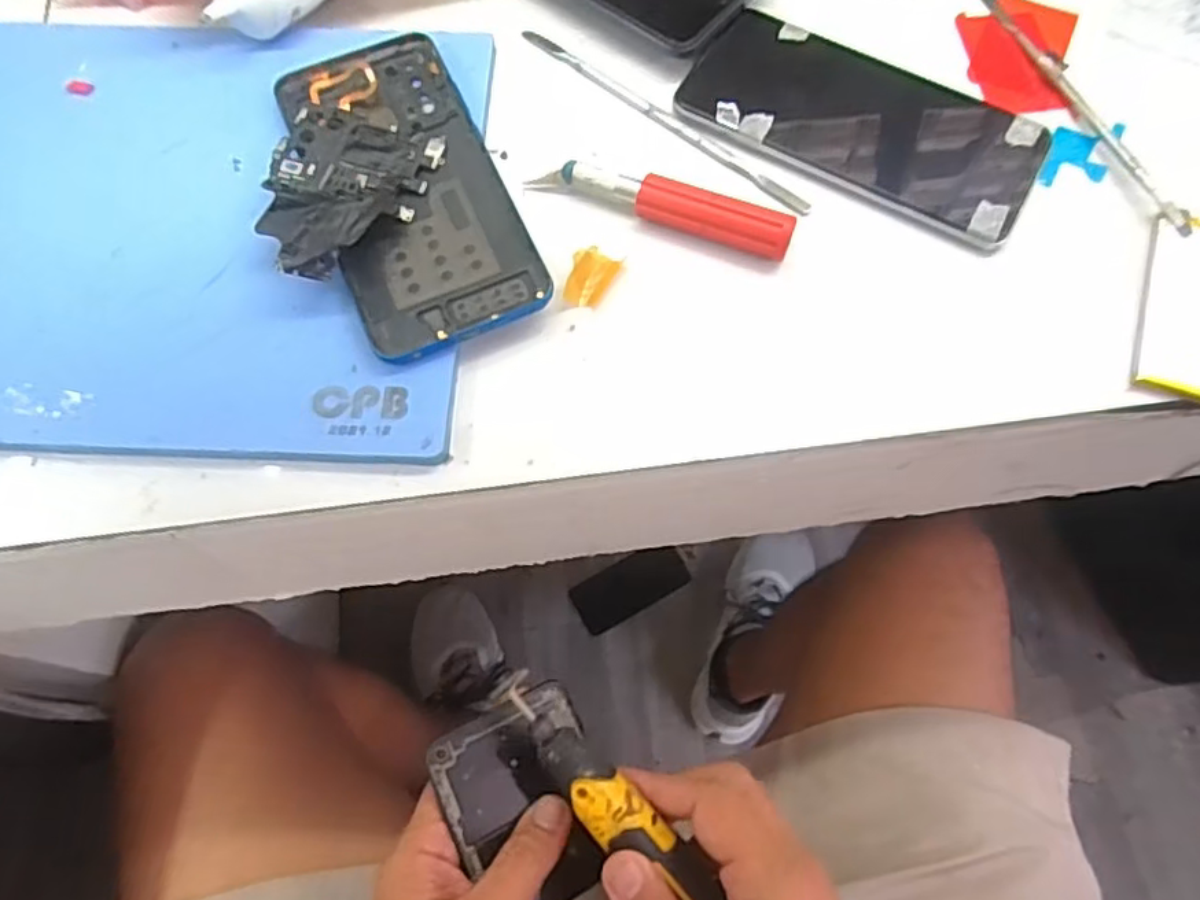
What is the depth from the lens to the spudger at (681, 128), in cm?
36.7
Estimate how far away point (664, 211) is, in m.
0.332
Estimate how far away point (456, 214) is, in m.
0.337
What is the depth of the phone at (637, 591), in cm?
104.3
